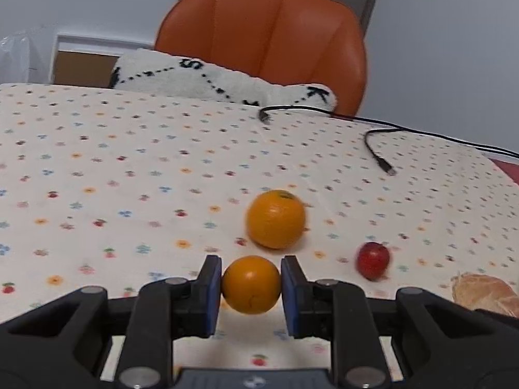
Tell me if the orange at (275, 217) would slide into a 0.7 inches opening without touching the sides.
nope
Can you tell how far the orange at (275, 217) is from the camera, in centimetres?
approximately 23.4 centimetres
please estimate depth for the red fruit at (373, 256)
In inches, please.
approximately 9.4 inches
